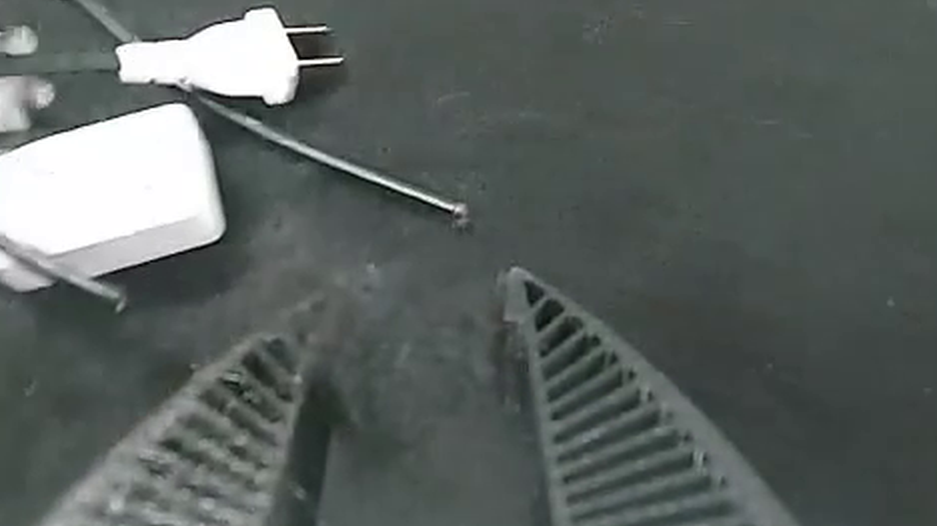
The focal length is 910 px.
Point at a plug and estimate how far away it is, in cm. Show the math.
Location: (235, 59)
Endpoints: (222, 95), (234, 20)
Span in the image = √((234 - 222)² + (95 - 20)²) = 76 px
Real span ≈ 1.9 cm
Depth = focal length × real span / span in the image = 910 × 1.9 / 76 = 22.8 cm
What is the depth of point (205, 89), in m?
0.231
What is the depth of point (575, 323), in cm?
12.7
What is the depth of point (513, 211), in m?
0.219
